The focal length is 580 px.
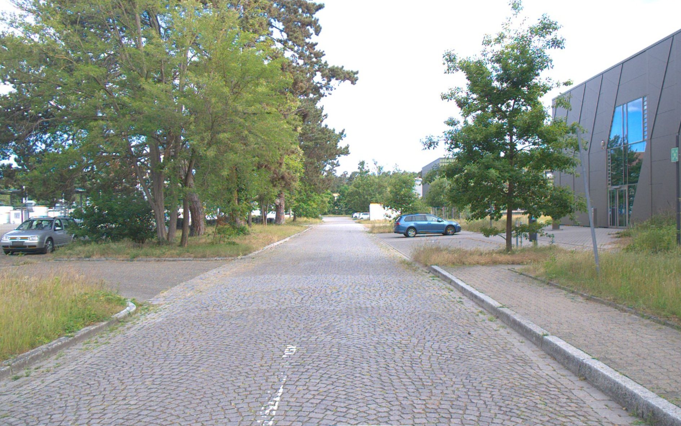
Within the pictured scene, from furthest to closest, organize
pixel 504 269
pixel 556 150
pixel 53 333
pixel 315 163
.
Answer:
pixel 315 163, pixel 556 150, pixel 504 269, pixel 53 333

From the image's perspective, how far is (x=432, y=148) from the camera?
18.6 metres

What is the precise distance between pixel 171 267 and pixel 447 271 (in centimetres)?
837

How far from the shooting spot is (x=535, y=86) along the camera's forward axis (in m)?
17.7

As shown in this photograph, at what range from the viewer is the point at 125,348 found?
283 inches

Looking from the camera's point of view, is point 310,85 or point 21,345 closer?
point 21,345

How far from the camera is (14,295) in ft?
25.6

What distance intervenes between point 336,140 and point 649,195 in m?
29.6

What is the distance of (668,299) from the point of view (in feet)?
25.8

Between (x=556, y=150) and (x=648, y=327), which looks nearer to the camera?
(x=648, y=327)

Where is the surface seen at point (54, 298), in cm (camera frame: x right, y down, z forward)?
(-412, 118, 844)

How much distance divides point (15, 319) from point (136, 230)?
1733 cm

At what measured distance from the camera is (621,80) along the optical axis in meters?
36.0

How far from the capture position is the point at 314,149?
54895mm

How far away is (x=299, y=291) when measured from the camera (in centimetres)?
1159

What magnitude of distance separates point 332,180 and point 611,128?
116ft

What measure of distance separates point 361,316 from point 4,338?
186 inches

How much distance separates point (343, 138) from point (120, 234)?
3747cm

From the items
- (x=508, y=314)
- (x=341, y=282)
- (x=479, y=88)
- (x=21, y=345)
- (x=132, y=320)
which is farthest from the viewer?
(x=479, y=88)

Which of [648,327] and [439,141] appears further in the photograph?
[439,141]

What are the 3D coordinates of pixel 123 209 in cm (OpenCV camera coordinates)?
(-847, -15, 2275)

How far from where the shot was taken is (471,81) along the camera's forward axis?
18.7 metres

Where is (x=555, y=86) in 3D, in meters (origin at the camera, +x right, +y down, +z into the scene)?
(6.67, -3.74, 17.94)
